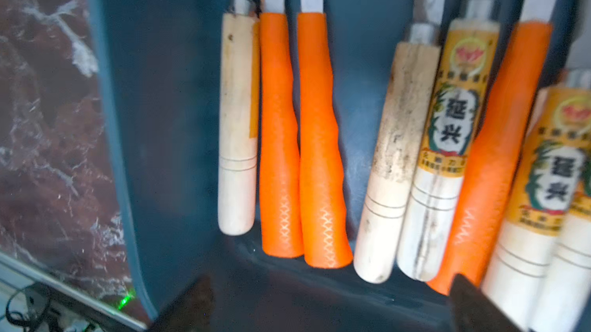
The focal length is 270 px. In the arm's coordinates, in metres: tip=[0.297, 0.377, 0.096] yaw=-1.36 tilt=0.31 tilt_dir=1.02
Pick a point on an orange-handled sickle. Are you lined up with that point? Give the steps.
Orange-handled sickle: pixel (321, 168)
Where the gripper would land: (360, 188)
Offset right in the image ≈ -0.022 m
Offset up in the image ≈ 0.016 m
Image right, in the arm's axes = (cos(yaw), sin(yaw)) = (cos(-1.36), sin(-1.36)) = (0.209, -0.978)
Image up, in the arm's axes = (-sin(yaw), cos(yaw)) = (0.978, 0.209)
Move = offset right · image right + offset up · image up = -0.022 · (0.209, -0.978) + 0.016 · (0.978, 0.209) = (0.011, 0.025) m
New position = tip + move = (0.297, 0.377) + (0.011, 0.025) = (0.308, 0.402) m
Length of the move = √(0.011² + 0.025²) = 0.027 m
Lined up (within 0.02 m)? 0.027 ≥ 0.02, so no
